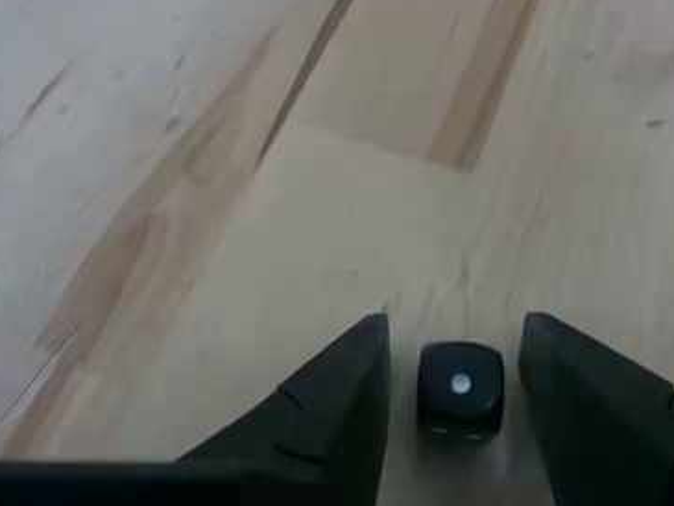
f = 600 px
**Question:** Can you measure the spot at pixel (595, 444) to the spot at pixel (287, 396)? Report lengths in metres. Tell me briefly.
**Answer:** distance from the spot at pixel (595, 444) to the spot at pixel (287, 396) is roughly 0.040 meters

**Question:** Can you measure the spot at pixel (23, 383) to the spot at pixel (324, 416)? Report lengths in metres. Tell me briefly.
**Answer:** distance from the spot at pixel (23, 383) to the spot at pixel (324, 416) is roughly 0.075 meters

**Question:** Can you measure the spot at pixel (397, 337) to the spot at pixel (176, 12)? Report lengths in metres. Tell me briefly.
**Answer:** distance from the spot at pixel (397, 337) to the spot at pixel (176, 12) is roughly 0.099 meters

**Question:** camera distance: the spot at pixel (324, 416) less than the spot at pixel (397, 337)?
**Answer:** yep

